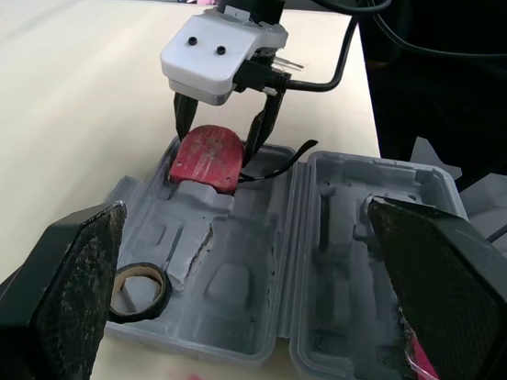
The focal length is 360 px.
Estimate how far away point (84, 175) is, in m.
0.333
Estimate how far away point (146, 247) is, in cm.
26.1
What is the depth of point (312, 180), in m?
0.297
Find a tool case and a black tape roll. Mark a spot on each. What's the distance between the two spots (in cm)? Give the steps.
Tool case: pixel (271, 262), depth ≈ 24.8 cm
Black tape roll: pixel (142, 269), depth ≈ 24.2 cm
Difference in the image plane ≈ 8.7 cm
Depth difference = 24.8 − 24.2 = 0.6 cm
Straight-line distance = √(difference in the image plane² + depth difference²) = √(8.7² + 0.6²) = 8.7 cm
